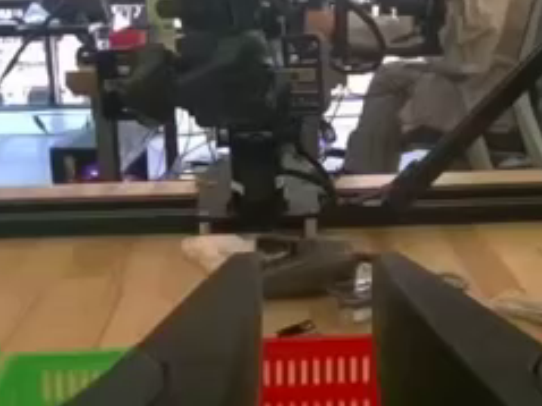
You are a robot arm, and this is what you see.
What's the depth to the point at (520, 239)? The depth is 0.713 m.
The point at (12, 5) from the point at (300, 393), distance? Approximately 3.990 m.
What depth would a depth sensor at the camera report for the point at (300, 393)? Somewhere near 0.424 m.
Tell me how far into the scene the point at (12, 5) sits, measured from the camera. The camera is 3.948 m from the point at (12, 5).
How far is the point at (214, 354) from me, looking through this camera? About 0.073 m from the camera.
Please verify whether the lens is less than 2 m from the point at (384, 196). Yes.
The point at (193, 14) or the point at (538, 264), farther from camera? The point at (538, 264), it's more distant.
